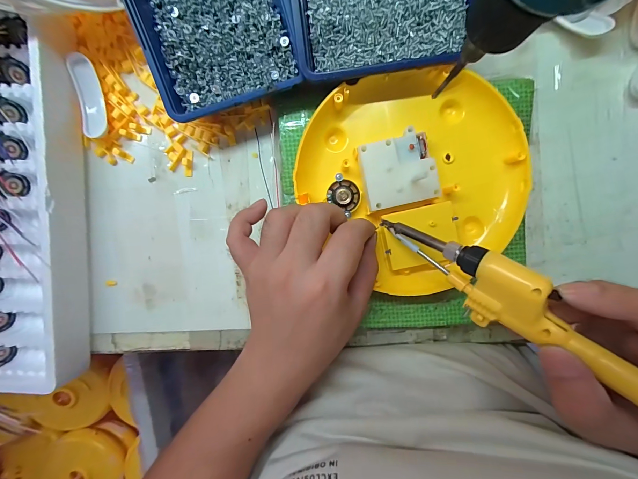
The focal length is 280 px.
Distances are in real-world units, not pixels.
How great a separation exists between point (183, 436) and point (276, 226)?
20.0cm

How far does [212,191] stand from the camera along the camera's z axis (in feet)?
0.891

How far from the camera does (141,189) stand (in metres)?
0.274

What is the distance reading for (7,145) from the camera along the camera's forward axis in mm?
248

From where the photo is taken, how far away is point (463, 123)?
234 millimetres

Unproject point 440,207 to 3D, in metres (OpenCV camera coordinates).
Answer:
(0.101, -0.026, 0.229)

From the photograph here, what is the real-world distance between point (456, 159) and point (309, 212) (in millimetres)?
146

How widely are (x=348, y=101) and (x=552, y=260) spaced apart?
0.246 metres

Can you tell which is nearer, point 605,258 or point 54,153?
point 54,153

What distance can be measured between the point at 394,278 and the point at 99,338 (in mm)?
303

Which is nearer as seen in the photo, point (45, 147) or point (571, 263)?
point (45, 147)

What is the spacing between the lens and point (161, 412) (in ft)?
1.542

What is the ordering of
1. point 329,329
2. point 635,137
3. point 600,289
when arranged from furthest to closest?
point 635,137
point 329,329
point 600,289

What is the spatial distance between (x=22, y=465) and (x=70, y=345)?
84.1cm

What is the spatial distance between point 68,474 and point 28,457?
195 millimetres

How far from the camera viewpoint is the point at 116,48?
0.257m

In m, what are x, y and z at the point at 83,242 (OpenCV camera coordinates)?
(-0.232, 0.003, 0.270)

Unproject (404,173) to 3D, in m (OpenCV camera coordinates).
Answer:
(0.067, -0.052, 0.218)

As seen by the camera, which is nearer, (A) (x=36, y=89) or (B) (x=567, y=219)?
(A) (x=36, y=89)

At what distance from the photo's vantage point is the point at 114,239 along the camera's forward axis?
0.280m

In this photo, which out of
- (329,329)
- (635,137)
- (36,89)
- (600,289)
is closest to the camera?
(600,289)

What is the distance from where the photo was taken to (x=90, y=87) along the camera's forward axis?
253 mm

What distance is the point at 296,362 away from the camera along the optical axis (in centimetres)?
19.3
